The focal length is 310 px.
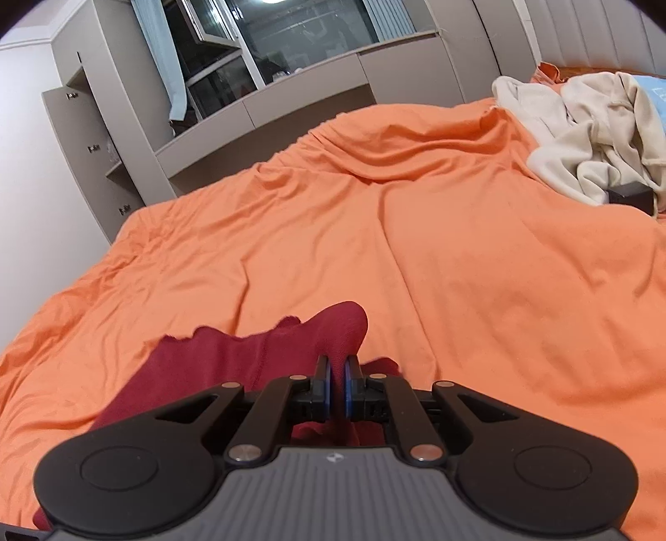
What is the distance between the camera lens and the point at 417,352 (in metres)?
0.235

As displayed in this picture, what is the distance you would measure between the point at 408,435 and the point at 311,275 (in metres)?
0.362

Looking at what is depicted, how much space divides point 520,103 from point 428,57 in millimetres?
1046

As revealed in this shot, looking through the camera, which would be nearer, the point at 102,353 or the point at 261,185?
the point at 102,353

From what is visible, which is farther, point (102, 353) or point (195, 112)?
point (195, 112)

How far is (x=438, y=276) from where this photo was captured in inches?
11.09

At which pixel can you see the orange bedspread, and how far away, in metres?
(458, 271), 0.268 metres

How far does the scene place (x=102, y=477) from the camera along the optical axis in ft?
0.127

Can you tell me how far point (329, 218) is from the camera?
55.3cm

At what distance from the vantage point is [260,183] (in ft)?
2.631

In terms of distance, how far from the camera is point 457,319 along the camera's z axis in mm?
248

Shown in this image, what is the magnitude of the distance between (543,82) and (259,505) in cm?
128.3

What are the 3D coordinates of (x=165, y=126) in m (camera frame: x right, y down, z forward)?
(-1.187, -1.136, 1.682)

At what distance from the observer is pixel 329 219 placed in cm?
54.8

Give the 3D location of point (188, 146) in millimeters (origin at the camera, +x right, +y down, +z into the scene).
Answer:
(-892, -867, 1567)

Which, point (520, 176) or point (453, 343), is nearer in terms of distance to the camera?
point (453, 343)

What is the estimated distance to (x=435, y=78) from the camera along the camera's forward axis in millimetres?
1281

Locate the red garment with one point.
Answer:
(232, 366)

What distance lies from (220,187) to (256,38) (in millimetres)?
1814
